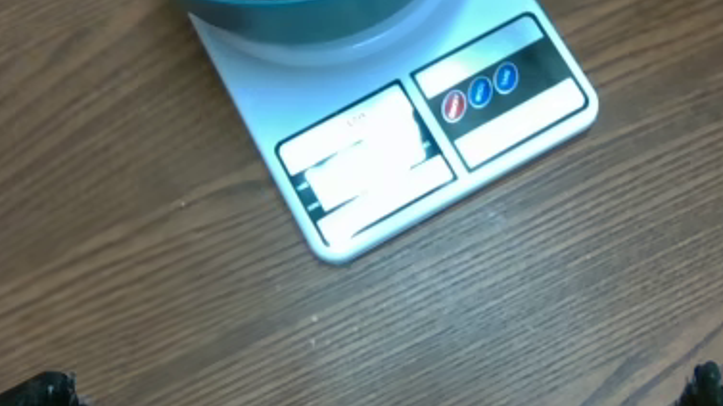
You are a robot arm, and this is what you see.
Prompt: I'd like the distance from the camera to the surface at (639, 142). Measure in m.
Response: The surface at (639, 142) lies at roughly 0.296 m from the camera.

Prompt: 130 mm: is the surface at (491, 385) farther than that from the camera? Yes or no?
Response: yes

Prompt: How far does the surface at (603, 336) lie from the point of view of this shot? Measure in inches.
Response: The distance from the camera to the surface at (603, 336) is 10.8 in.

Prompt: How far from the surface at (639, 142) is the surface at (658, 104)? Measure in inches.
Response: The direct distance between the surface at (658, 104) and the surface at (639, 142) works out to 0.9 in.

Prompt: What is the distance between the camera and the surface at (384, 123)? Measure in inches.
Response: The surface at (384, 123) lies at roughly 11.5 in from the camera.

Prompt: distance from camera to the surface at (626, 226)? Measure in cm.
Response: Measured from the camera, the surface at (626, 226) is 28.5 cm away.

